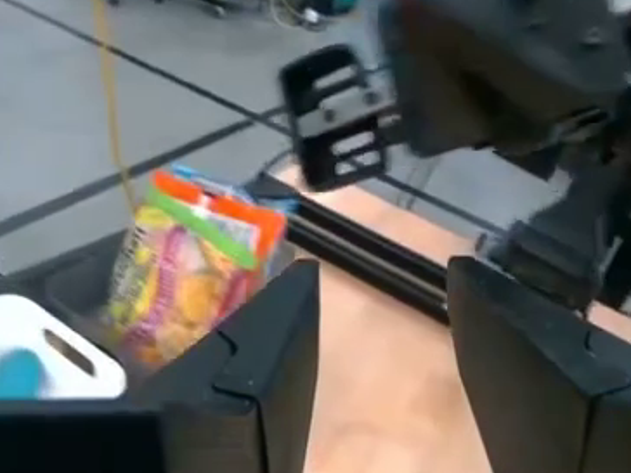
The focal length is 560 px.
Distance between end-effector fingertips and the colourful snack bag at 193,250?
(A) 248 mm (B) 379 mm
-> B
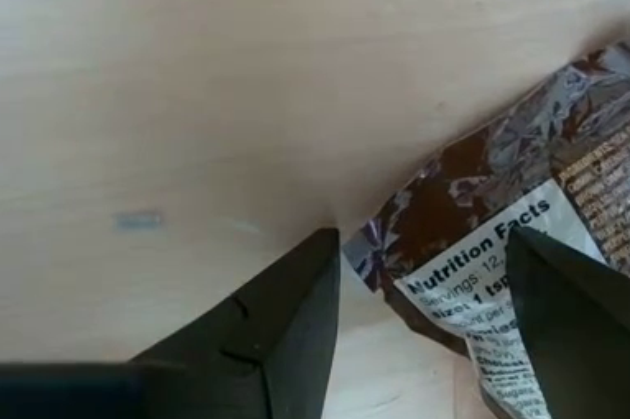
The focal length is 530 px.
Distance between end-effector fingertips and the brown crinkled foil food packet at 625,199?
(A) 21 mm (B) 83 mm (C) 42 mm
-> C
